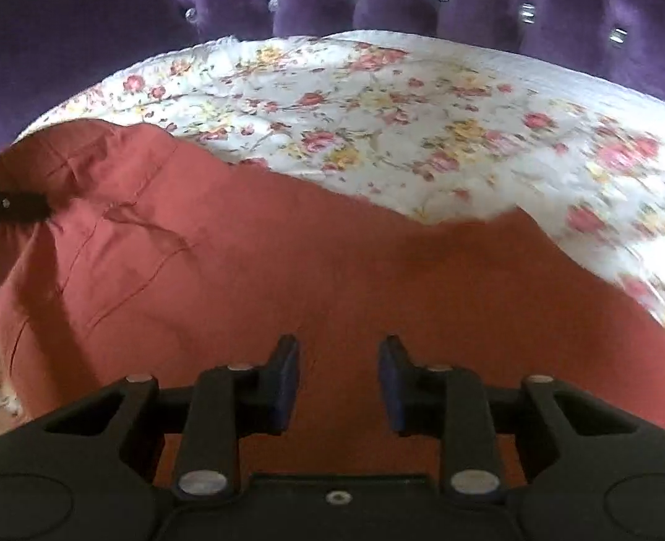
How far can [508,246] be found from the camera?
0.21 m

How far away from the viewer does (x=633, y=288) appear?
8.34 inches

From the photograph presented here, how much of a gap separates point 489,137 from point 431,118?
5.0cm

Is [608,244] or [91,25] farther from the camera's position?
[91,25]

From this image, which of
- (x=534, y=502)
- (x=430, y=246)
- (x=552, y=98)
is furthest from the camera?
(x=552, y=98)

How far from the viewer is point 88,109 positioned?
0.43 meters

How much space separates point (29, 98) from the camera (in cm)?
42.0

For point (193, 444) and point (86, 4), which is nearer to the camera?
point (193, 444)

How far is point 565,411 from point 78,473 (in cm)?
8.4

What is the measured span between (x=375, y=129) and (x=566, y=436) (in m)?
0.30

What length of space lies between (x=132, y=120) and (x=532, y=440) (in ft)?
1.42

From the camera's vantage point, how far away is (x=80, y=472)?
0.180 feet

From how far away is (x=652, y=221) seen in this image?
23.7 cm

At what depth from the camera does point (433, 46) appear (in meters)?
0.41

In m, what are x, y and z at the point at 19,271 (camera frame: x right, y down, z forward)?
(-0.198, 0.004, 0.242)

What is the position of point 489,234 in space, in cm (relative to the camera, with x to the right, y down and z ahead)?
(7.9, -1.7, 22.1)

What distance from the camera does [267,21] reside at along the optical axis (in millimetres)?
516

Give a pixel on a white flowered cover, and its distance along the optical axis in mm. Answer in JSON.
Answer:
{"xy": [398, 106], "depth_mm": 353}
